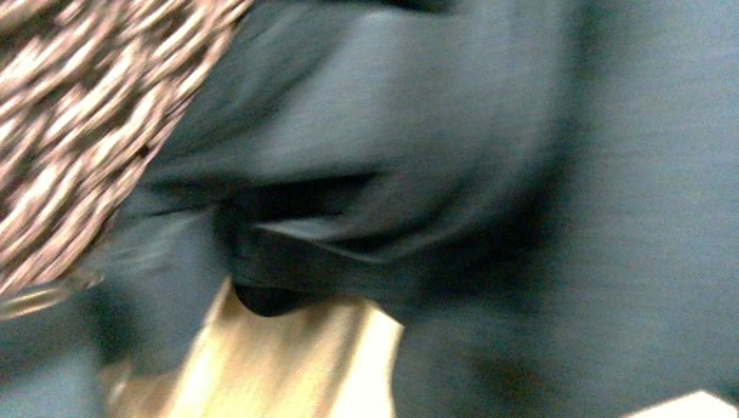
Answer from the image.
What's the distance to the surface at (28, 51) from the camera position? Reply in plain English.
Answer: About 60 mm.
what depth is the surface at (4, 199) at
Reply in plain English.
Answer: Depth: 64 mm.
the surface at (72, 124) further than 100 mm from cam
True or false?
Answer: false
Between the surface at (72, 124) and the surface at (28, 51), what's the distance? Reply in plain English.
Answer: 14 mm
